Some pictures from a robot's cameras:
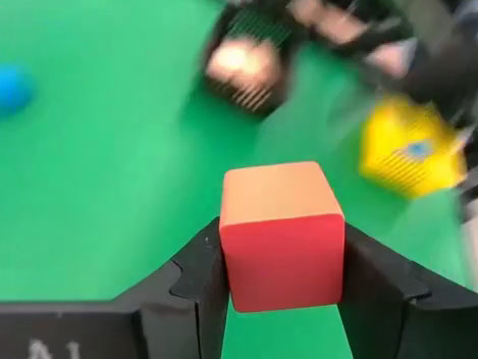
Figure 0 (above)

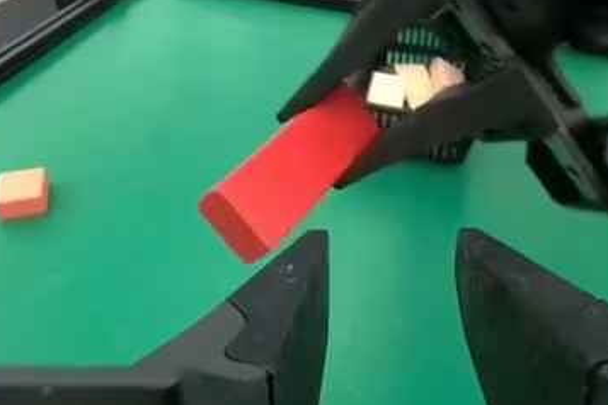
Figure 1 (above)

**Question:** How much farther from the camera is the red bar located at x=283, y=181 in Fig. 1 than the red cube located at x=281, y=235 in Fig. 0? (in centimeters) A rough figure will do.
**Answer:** 9

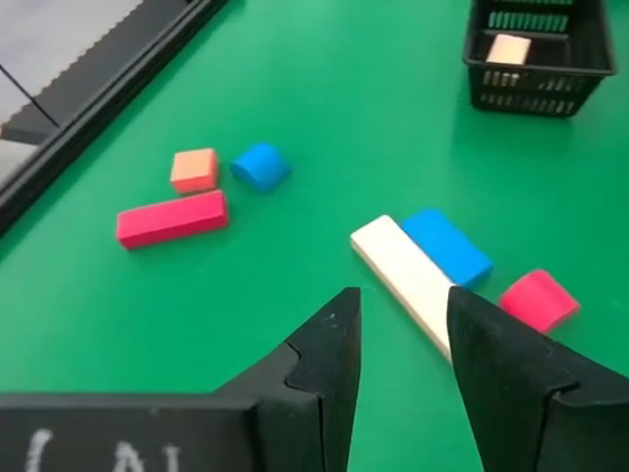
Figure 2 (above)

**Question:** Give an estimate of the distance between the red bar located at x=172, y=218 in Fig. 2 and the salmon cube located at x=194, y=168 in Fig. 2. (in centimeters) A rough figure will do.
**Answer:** 5

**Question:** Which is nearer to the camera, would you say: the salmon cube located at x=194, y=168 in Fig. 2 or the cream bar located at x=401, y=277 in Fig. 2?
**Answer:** cream bar

